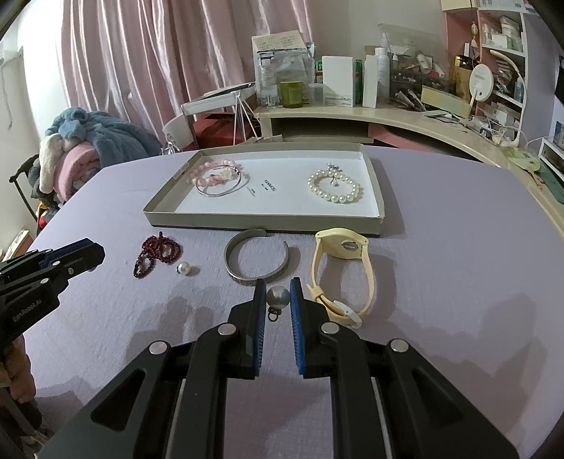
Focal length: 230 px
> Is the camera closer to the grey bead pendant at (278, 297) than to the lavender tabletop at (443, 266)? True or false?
true
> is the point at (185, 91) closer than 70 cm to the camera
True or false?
false
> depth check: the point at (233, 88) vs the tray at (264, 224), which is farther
The point at (233, 88).
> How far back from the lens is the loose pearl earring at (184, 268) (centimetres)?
Maybe 21.3 cm.
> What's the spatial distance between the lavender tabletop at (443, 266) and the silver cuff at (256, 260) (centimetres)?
Somewhere around 19.5 cm.
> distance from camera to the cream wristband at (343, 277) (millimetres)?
Roughly 196 mm.
